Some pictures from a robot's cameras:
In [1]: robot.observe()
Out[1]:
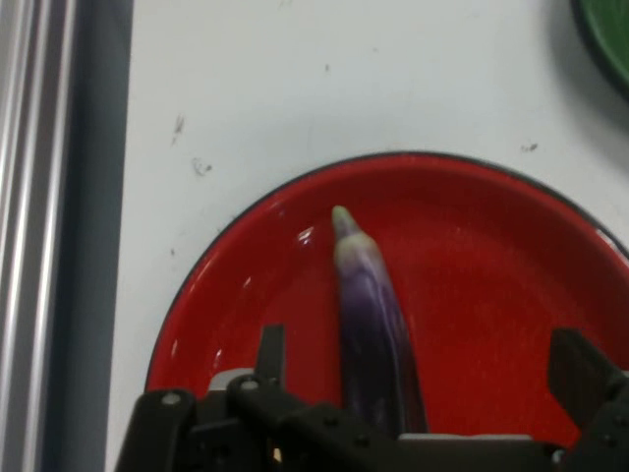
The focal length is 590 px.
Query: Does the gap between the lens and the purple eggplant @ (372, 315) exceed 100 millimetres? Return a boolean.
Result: True
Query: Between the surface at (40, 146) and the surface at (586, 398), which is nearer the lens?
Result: the surface at (586, 398)
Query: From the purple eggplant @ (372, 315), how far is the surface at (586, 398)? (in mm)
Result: ~125 millimetres
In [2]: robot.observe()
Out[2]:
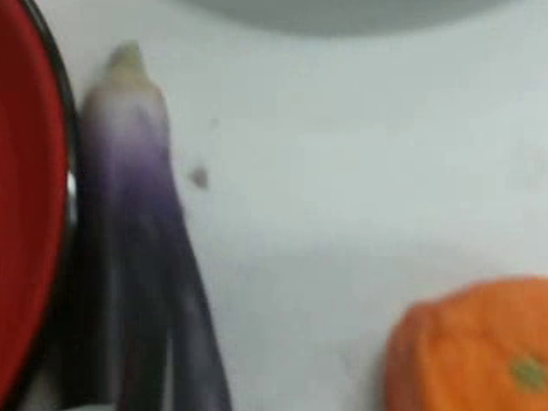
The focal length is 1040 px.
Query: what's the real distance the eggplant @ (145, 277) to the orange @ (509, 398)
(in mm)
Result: 100 millimetres or so.
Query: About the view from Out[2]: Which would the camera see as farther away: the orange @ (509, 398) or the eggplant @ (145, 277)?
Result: I'd go with the eggplant.
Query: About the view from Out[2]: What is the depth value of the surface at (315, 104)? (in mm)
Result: Looks like 311 millimetres.
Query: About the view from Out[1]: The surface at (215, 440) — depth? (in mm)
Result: The surface at (215, 440) sits about 121 millimetres away.
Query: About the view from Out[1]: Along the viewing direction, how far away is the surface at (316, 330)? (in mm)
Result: It's about 304 millimetres away.
